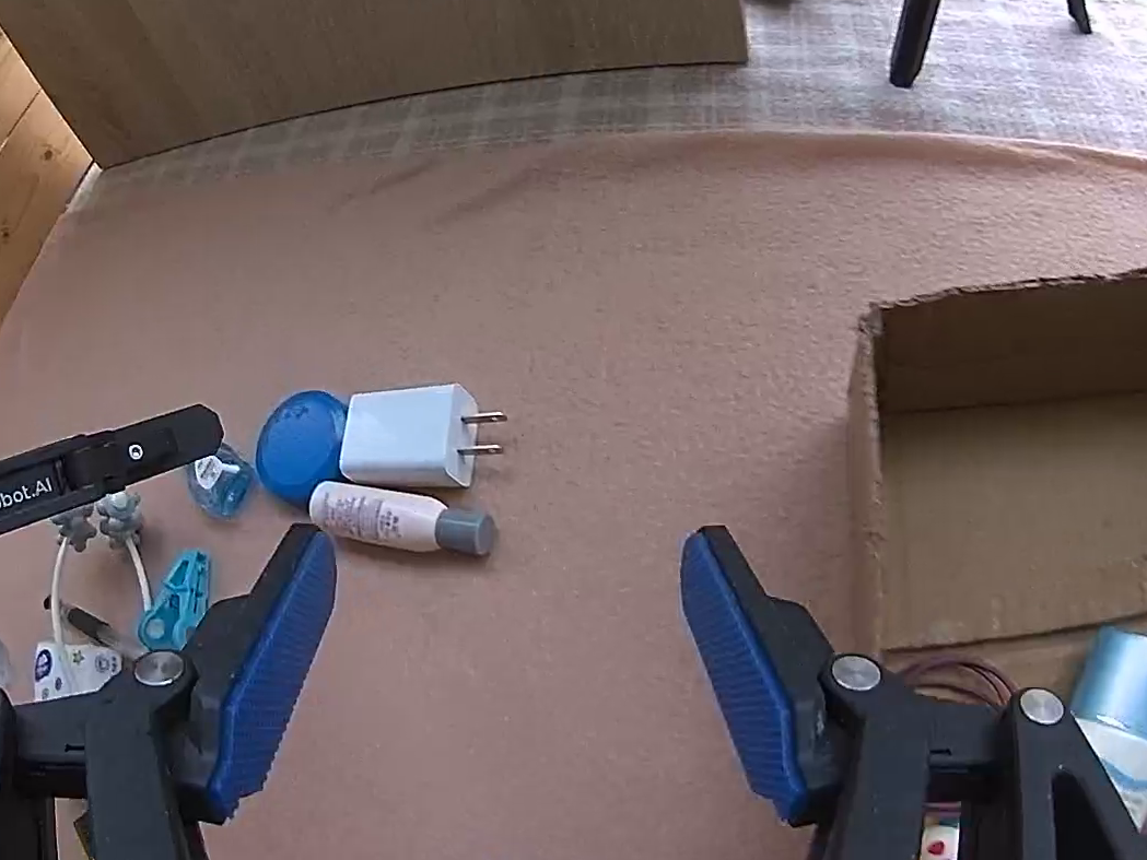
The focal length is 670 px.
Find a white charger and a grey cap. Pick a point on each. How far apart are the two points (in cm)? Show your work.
White charger: at (401, 434), depth ≈ 24.3 cm
Grey cap: at (468, 532), depth ≈ 22.4 cm
Difference across the image ≈ 4.1 cm
Depth difference = 24.3 - 22.4 = 1.9 cm
Total distance = √(difference across the image² + depth difference²) = √(4.1² + 1.9²) = 4.5 cm
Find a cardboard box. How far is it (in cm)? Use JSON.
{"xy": [1069, 459], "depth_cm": 16.3}
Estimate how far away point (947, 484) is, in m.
0.179
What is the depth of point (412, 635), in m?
0.229
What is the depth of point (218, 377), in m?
0.326
